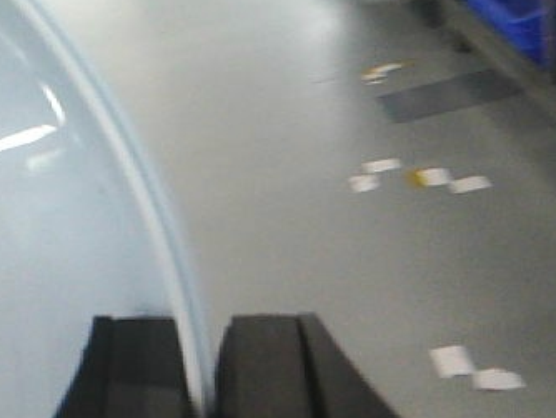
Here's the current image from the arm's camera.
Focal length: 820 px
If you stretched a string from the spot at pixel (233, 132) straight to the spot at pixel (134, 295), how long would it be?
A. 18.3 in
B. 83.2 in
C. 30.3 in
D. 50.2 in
B
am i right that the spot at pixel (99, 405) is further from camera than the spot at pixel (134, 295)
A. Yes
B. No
B
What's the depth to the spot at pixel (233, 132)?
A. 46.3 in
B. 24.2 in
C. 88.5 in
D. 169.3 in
C
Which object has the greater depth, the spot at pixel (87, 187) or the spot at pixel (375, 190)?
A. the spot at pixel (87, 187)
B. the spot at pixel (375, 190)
B
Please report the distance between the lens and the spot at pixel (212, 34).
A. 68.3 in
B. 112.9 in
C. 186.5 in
B
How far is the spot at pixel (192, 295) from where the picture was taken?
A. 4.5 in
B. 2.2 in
A
